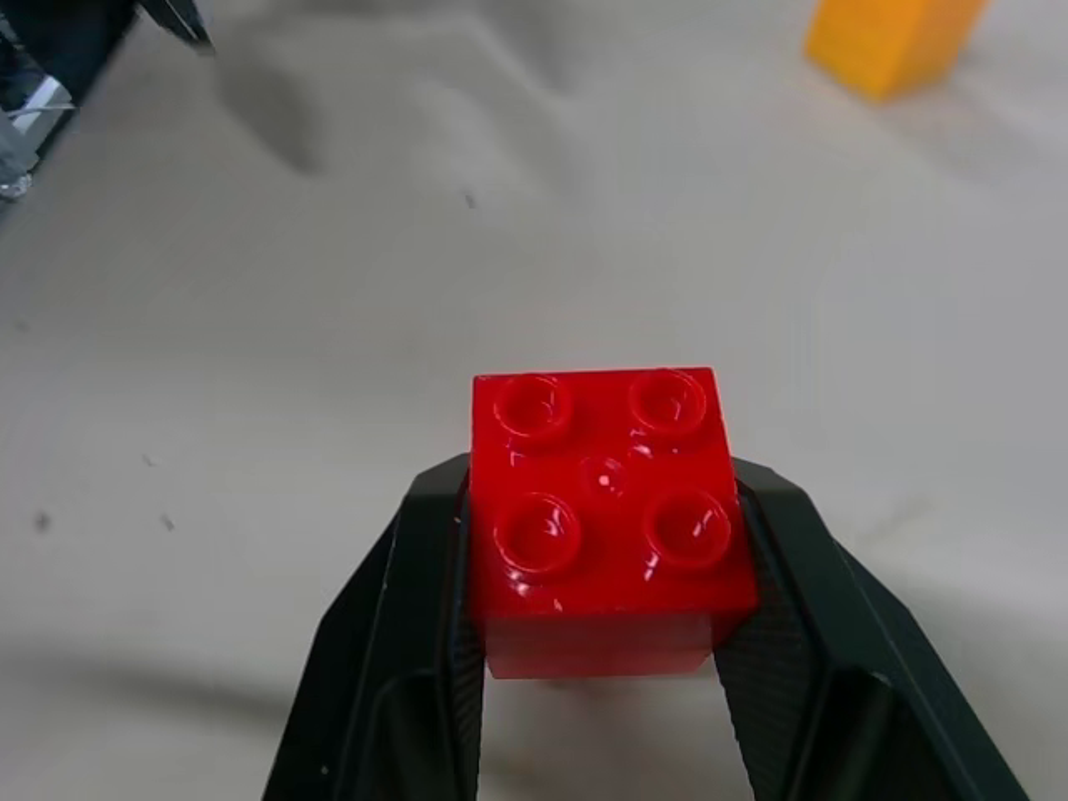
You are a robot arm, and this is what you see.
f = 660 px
[request] How wide is the red cube located at [613, 568] from the gripper's point of view?
Options: 6.4 cm | 3.1 cm | 0.7 cm | 1.5 cm
[reply] 3.1 cm
[request] The yellow-orange cube located at [888, 49] vs the red cube located at [613, 568], which is nearer the lens?
Options: the red cube | the yellow-orange cube
[reply] the red cube
[request] What's the distance between the red cube located at [613, 568] and the yellow-orange cube located at [888, 49]?
Options: 17.2 cm | 8.0 cm
[reply] 17.2 cm
